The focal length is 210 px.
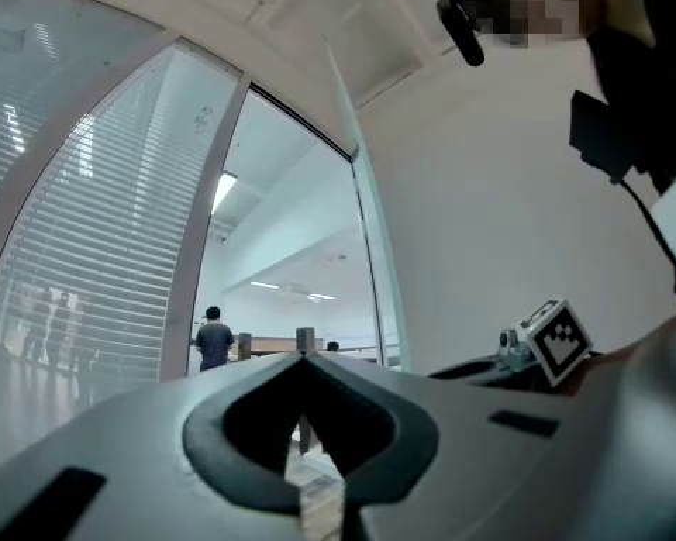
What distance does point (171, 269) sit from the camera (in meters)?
0.411

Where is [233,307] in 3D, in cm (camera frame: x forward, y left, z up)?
(404.3, 214.4, -81.5)

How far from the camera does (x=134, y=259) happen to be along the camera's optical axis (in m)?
0.346

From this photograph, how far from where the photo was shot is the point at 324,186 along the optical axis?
2.434 metres

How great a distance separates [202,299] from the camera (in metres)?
3.598

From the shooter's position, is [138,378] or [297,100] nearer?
[138,378]

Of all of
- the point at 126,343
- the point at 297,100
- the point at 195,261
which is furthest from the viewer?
the point at 297,100

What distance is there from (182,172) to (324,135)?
105.1 centimetres

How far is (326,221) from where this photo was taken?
2314mm

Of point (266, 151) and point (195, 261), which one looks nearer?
point (195, 261)

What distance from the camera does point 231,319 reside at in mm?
3954

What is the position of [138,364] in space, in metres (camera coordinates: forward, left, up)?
(0.311, 0.401, -0.211)

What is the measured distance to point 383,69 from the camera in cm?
184.2

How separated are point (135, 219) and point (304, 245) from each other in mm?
2123

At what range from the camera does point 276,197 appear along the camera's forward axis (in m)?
3.065

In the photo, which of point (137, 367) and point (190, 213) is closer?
point (137, 367)

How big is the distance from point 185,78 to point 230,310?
13.735 ft

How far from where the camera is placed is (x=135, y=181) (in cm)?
36.2

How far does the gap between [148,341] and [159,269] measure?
0.547 ft

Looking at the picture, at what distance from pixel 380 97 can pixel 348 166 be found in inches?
52.56

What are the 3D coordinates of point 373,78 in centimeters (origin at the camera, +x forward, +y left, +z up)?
(194.0, -51.2, 224.3)

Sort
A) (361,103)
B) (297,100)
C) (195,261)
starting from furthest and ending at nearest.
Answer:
(361,103) > (297,100) > (195,261)

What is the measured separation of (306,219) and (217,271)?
261.5cm
